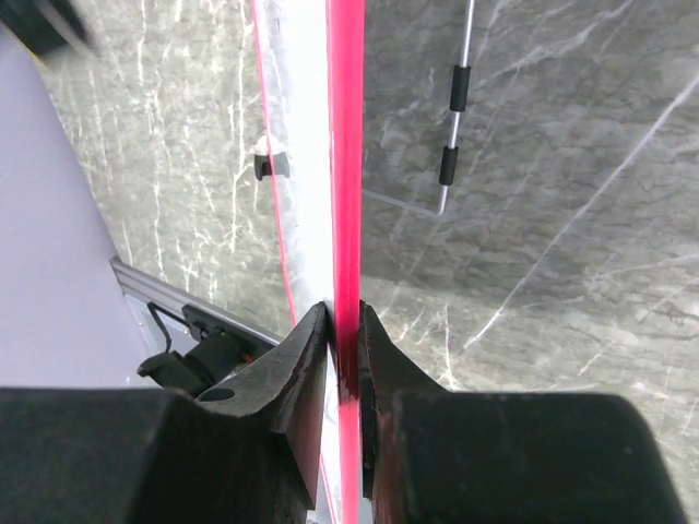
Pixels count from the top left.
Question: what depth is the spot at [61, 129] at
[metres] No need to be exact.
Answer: 0.62

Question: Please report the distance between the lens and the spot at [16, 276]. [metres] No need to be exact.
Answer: 0.63

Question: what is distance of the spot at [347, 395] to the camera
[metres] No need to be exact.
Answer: 0.13

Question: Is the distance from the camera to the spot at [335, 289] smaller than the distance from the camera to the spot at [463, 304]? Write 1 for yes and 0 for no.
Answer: 1

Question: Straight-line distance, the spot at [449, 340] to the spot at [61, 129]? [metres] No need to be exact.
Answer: 0.62

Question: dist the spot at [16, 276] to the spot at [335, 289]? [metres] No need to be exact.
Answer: 0.73

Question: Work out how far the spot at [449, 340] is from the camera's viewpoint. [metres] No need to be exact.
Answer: 0.39

